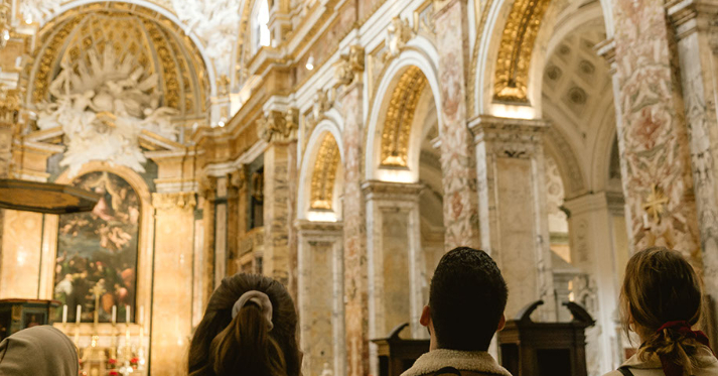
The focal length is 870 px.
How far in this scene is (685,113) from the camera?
274 inches

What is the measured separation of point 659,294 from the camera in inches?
83.8

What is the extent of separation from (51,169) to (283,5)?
8589 mm

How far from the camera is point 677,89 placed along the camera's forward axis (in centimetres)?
697

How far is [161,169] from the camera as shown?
23838 mm

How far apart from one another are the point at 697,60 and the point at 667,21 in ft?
1.48

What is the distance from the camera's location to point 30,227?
22.4 metres

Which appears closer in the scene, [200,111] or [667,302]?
[667,302]

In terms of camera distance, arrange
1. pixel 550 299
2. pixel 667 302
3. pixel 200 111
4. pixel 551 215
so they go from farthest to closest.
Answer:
pixel 200 111, pixel 551 215, pixel 550 299, pixel 667 302

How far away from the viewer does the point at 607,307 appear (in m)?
15.7

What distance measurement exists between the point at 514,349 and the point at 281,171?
9804 mm

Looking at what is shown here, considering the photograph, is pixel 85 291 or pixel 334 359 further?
pixel 85 291

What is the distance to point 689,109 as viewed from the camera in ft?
22.7

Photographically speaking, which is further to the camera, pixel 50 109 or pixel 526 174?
pixel 50 109

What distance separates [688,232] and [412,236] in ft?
22.4

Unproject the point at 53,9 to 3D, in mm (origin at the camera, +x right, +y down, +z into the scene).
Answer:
(-7759, -4535, 22185)

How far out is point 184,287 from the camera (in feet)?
75.2

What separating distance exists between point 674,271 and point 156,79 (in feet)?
76.9

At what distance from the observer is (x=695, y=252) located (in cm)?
668

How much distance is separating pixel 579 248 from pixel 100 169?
43.2 feet

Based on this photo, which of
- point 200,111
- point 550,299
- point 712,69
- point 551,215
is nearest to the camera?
point 712,69

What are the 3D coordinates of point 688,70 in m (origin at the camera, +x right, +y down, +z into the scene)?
(2.63, -0.94, 6.93)

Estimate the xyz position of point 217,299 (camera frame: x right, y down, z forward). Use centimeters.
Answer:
(-31, 24, 189)
